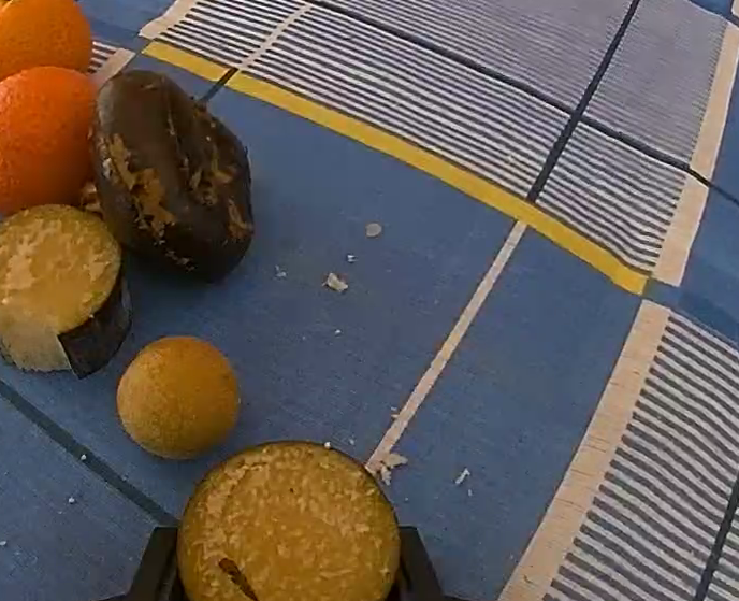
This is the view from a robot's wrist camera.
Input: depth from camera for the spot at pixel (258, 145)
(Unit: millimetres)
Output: 173 millimetres
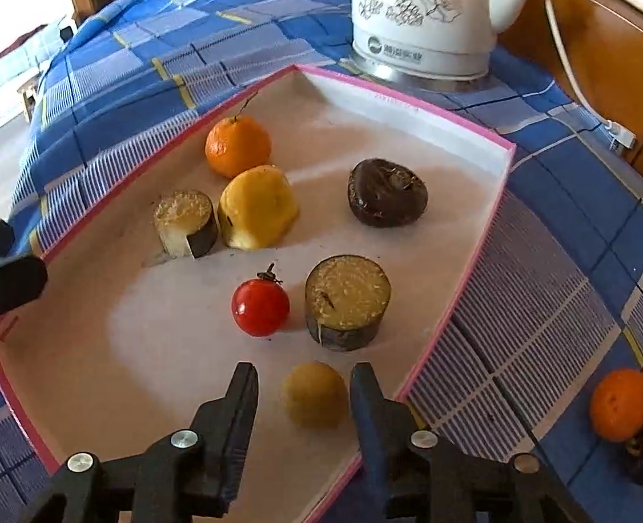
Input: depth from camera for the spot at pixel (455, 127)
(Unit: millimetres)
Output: 217 millimetres
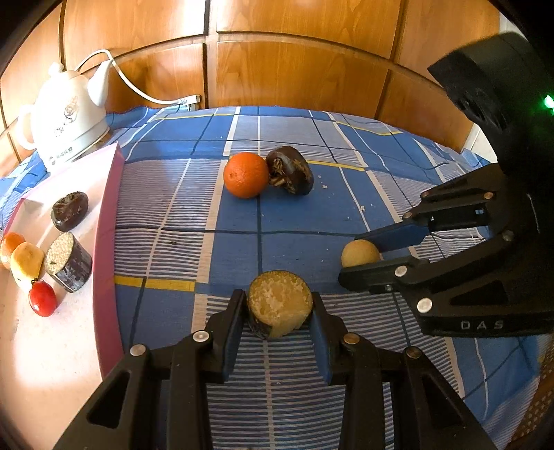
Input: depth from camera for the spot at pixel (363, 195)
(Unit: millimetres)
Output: 207 millimetres
